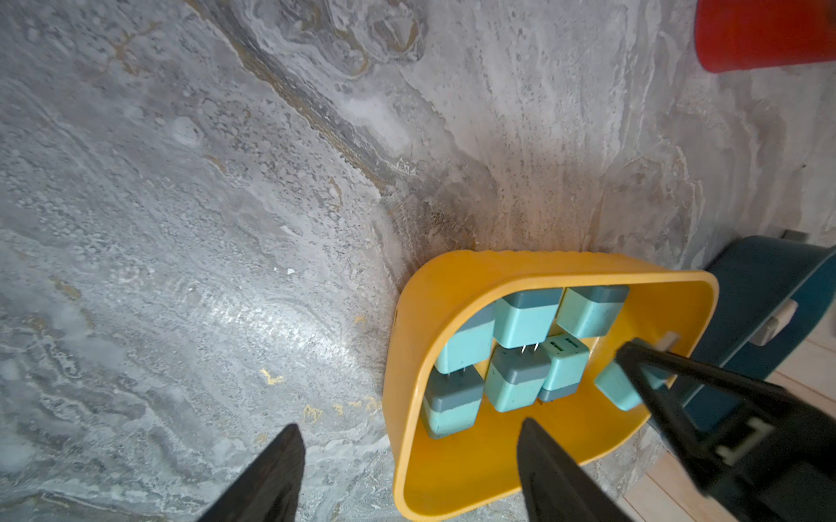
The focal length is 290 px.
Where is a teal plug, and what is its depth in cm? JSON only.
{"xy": [518, 370], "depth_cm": 21.8}
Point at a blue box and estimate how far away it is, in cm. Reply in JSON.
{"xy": [468, 346], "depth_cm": 18.5}
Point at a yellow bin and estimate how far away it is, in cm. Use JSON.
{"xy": [457, 472], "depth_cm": 20.1}
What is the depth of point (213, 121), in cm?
12.0
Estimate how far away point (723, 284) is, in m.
0.294
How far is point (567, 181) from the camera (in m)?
0.201
